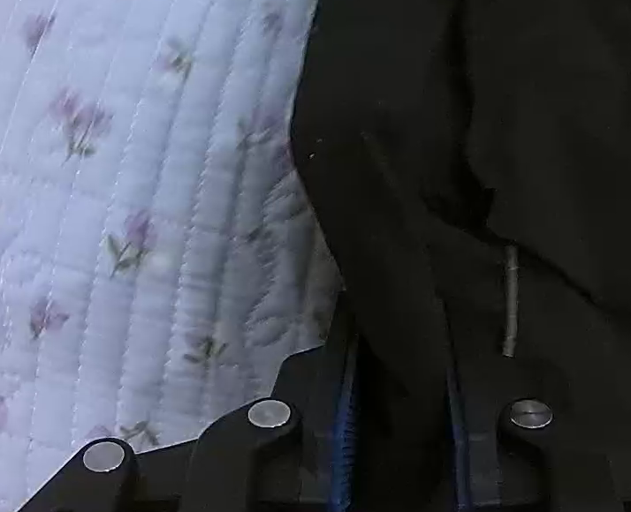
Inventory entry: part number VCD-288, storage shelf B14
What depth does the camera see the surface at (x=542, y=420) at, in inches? 2.9
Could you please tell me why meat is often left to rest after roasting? Resting helps the meat hold on to more of its juices when it is sliced.
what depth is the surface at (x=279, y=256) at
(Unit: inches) 5.7
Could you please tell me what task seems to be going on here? The gripper seems to be handling a piece of dark fabric, perhaps to pick it up or fold it.
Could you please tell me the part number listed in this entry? The part number listed is VCD-288.
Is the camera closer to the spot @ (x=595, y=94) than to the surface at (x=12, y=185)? no
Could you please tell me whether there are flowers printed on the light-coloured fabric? Yes, the light fabric has small flowers printed on it.
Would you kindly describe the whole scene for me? A quilted white fabric with a small floral pattern covers the left side of the view, and a dark cloth item fills much of the right. A black gripper with round metal fasteners and blue-edged fingers reaches in from the bottom.
